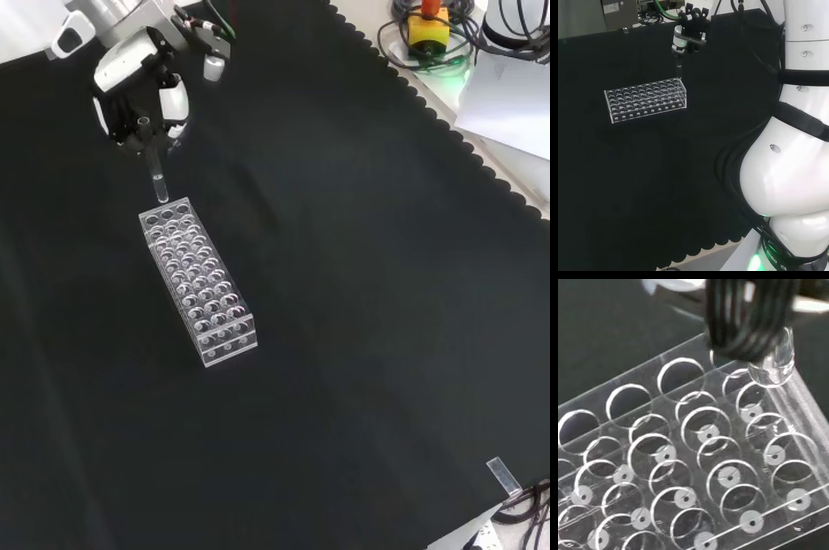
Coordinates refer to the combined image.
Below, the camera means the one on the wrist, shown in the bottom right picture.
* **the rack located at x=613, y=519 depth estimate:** 31.5 cm
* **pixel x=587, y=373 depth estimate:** 35.2 cm
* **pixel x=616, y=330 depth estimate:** 35.9 cm
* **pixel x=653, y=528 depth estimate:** 30.9 cm
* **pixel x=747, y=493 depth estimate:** 30.8 cm
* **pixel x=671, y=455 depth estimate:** 32.1 cm
